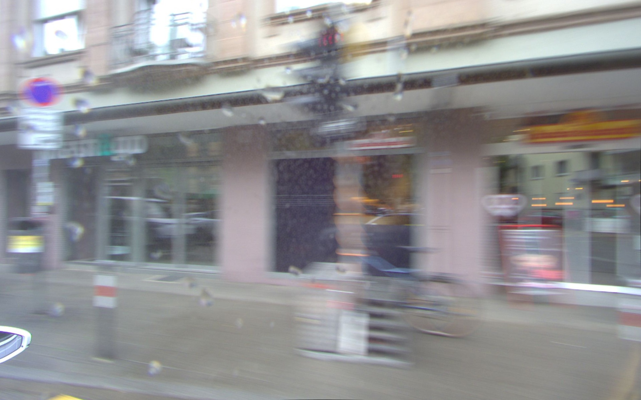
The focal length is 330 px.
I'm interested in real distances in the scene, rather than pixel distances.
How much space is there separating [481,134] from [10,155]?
36.0ft

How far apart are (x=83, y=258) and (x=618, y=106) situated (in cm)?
1135

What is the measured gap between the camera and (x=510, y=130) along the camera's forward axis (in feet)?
30.1

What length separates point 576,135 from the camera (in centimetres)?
524

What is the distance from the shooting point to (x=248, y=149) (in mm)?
6424

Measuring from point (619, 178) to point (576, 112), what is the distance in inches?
391

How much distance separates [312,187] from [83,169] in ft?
20.9

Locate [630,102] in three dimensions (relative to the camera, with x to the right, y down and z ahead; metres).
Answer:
(4.59, -1.48, 4.86)

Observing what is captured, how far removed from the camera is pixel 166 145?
832 centimetres

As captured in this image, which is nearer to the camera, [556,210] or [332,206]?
[332,206]

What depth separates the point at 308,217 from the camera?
19.8 ft

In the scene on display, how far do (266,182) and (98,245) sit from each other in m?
5.46

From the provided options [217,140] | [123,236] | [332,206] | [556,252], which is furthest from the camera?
[123,236]

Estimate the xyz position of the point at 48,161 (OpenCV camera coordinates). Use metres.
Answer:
(-6.73, -1.05, 8.09)

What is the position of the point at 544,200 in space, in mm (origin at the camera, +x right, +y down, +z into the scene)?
(11073, -289, 16237)

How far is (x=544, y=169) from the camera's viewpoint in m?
16.3

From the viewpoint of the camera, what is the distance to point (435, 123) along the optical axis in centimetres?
540

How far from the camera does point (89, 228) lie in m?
8.47

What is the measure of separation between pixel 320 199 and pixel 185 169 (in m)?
3.15

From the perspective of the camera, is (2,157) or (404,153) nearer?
(404,153)

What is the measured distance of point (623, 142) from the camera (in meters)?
5.16

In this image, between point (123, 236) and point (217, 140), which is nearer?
point (217, 140)

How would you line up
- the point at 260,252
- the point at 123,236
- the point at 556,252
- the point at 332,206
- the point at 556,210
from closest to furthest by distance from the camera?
1. the point at 556,252
2. the point at 332,206
3. the point at 260,252
4. the point at 123,236
5. the point at 556,210
